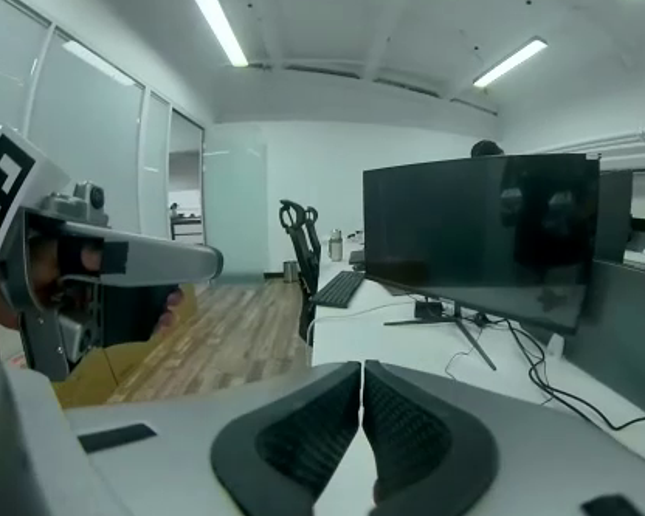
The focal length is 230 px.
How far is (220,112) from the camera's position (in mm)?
3305

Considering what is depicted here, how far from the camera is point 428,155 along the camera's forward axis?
3.432m

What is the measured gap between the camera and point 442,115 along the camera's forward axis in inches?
131.61

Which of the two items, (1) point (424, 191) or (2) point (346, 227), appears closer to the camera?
(1) point (424, 191)

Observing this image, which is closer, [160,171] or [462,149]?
[160,171]

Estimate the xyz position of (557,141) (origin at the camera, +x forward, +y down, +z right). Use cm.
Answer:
(205.6, -166.2, 323.5)

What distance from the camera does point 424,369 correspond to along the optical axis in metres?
0.452

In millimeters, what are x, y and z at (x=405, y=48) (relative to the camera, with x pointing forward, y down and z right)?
(2467, -2976, 1046)

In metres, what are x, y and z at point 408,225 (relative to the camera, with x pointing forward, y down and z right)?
(0.611, -0.090, 0.236)

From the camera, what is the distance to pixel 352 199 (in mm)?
3559

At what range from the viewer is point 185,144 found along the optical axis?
3.045 m

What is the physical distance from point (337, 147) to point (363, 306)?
10.637ft

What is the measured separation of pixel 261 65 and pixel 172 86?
162.0cm

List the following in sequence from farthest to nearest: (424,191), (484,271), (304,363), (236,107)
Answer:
(236,107)
(304,363)
(424,191)
(484,271)

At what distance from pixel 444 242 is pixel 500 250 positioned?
141mm

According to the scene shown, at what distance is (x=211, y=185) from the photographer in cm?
346.1

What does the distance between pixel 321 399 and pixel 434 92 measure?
4.815 meters

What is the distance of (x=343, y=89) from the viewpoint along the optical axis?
331.4cm

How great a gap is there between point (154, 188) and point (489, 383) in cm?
304.4

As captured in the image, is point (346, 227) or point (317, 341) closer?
point (317, 341)

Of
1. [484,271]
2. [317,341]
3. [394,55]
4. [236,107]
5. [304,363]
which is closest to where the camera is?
[484,271]

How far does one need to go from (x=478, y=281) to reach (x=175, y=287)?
0.564 meters

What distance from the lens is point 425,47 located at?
232.2 cm
